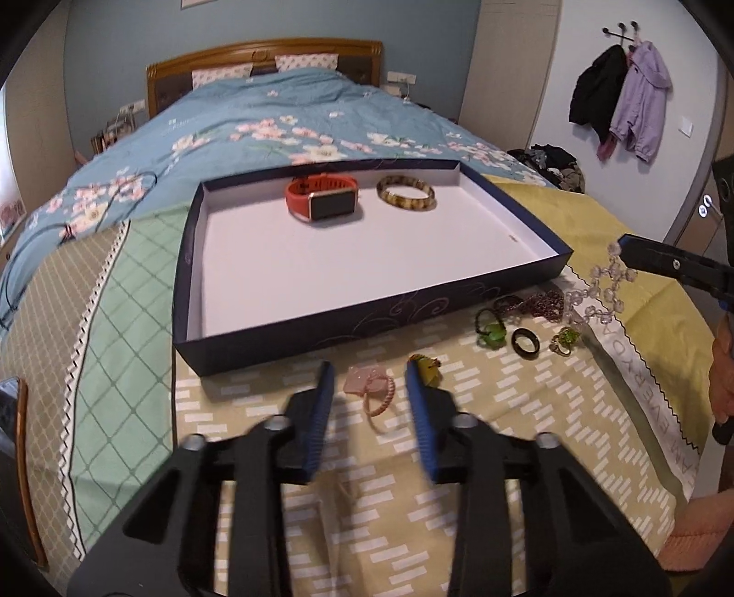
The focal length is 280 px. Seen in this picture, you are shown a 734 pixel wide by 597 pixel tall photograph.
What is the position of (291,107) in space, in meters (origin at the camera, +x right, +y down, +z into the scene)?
(-0.336, -0.811, 0.981)

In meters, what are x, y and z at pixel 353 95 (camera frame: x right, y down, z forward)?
(-0.098, -1.200, 1.375)

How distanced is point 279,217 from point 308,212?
0.031m

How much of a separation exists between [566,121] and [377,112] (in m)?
1.297

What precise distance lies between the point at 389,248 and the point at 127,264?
0.230 metres

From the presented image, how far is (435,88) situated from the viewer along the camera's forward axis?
6.447 ft

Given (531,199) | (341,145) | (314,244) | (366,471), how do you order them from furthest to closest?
(341,145), (531,199), (314,244), (366,471)

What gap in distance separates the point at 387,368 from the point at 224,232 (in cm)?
17.4

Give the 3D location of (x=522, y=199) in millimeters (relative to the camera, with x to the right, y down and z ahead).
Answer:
(214, -136, 337)

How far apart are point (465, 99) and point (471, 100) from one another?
9.1cm

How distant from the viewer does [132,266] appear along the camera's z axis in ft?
0.579

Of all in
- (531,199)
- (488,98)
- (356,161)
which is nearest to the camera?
(356,161)

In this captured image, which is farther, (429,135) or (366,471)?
(429,135)

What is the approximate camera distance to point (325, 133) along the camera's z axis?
2.336 feet

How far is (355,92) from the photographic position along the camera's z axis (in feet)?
4.585

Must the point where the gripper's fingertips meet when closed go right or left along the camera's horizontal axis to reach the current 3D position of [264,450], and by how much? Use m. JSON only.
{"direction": "left", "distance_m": 0.027}

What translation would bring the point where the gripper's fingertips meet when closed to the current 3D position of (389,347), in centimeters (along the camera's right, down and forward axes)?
(1.1, -0.6, 2.8)

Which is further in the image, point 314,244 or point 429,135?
point 429,135

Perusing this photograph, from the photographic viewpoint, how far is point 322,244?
0.212m

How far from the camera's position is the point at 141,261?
0.594 feet

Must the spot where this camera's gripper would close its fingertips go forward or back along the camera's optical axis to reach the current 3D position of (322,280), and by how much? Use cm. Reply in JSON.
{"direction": "forward", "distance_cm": 5.6}

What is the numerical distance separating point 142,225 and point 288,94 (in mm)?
1482

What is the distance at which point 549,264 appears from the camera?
0.195m

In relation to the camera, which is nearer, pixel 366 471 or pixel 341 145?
pixel 366 471

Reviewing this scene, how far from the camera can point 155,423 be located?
104 millimetres

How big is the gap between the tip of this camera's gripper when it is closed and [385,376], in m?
0.018

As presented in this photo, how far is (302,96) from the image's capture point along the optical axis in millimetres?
1219
